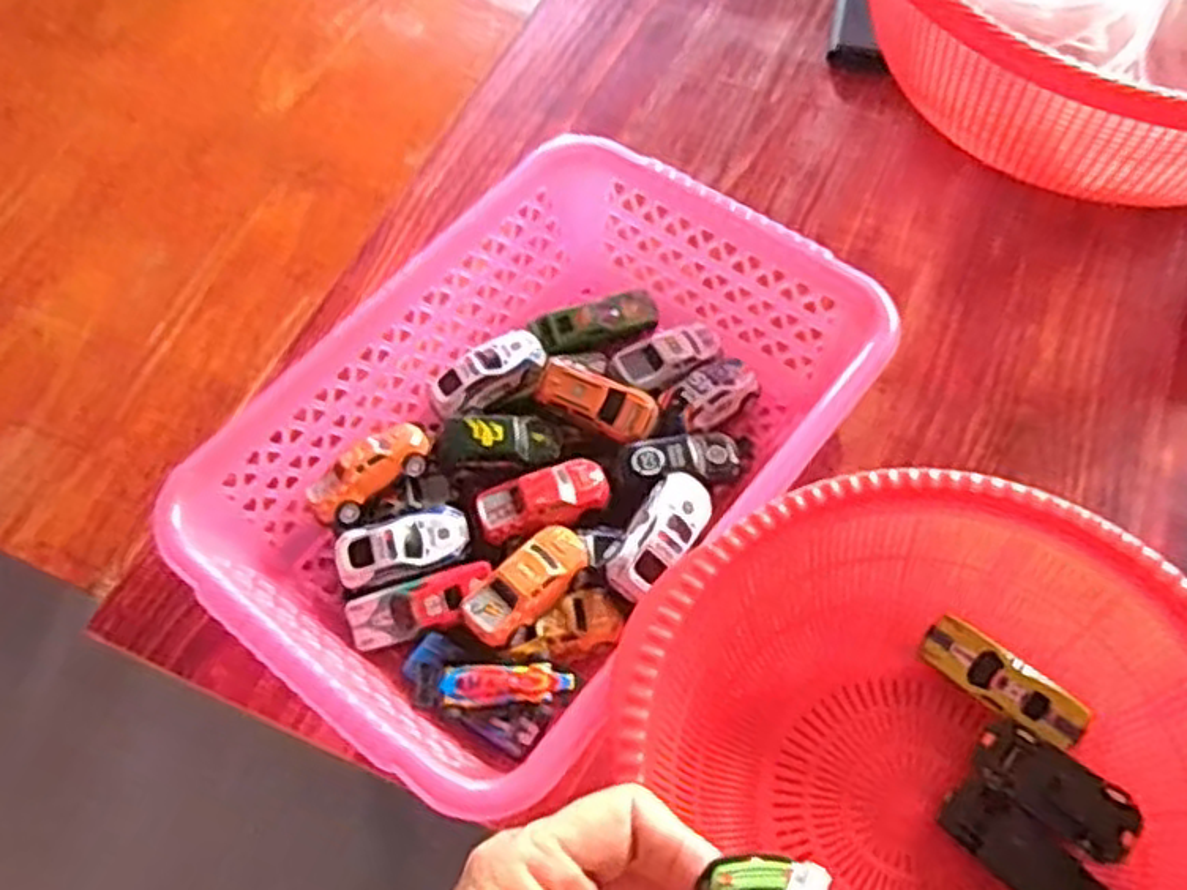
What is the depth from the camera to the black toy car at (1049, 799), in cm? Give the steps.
Opposite edges: (984, 735), (1134, 842)
Physical size parallel to the image plane ≈ 7.5 cm
Size in pixels = √((1134 − 984)² + (842 − 735)²) = 184 px
Focal length ≈ 970 px
Depth = focal length × physical size ÷ size in pixels = 970 × 7.5 ÷ 184 = 39.5 cm
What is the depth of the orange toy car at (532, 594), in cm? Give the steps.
Opposite edges: (473, 635), (581, 535)
Physical size parallel to the image plane ≈ 6.7 cm
Size in pixels = √((581 − 473)² + (635 − 535)²) = 147 px
Depth = focal length × physical size ÷ size in pixels = 970 × 6.7 ÷ 147 = 44.2 cm
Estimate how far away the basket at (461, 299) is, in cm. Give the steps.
Opposite edges: (735, 200), (330, 727)
Physical size parallel to the image plane ≈ 32.0 cm
Size in pixels = √((735 − 330)² + (727 − 200)²) = 665 px
Depth = focal length × physical size ÷ size in pixels = 970 × 32.0 ÷ 665 = 46.7 cm
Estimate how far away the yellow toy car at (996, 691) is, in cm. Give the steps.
Opposite edges: (926, 630), (1083, 736)
Physical size parallel to the image plane ≈ 8.2 cm
Size in pixels = √((1083 − 926)² + (736 − 630)²) = 189 px
Depth = focal length × physical size ÷ size in pixels = 970 × 8.2 ÷ 189 = 42.1 cm
